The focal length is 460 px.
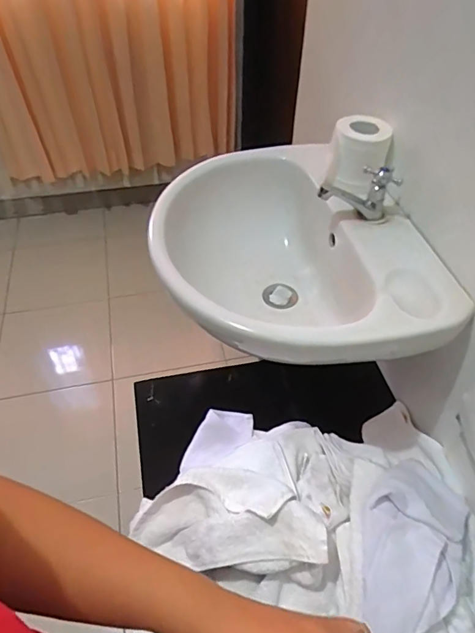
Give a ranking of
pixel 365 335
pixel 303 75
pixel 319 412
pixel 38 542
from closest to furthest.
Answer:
pixel 38 542 → pixel 365 335 → pixel 319 412 → pixel 303 75

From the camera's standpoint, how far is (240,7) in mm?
1703

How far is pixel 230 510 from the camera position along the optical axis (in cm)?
60.1

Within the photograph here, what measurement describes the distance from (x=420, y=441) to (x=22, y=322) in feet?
4.993

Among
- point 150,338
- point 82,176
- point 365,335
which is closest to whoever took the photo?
point 365,335

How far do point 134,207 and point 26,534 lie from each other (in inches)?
77.71

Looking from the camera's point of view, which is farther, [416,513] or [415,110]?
[415,110]

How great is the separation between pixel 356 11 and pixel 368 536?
43.05 inches

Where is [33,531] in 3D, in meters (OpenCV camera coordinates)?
(-0.150, 0.158, 0.336)

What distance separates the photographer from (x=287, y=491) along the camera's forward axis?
0.580 metres

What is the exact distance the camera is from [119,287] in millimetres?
1869

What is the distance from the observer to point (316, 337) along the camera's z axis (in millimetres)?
575

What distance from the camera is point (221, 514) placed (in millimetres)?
584

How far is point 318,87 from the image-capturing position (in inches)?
46.45

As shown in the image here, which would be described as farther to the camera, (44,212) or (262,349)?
(44,212)

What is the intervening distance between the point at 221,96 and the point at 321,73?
831 mm

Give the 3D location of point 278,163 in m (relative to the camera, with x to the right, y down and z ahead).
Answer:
(0.076, -0.280, 0.834)

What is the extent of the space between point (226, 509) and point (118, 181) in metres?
1.697

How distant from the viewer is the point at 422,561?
56.5 centimetres

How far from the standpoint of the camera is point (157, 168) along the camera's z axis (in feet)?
6.496

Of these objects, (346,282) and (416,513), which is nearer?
(416,513)

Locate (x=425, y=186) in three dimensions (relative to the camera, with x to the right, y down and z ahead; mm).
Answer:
(313, -216, 756)

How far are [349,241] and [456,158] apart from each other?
0.718ft
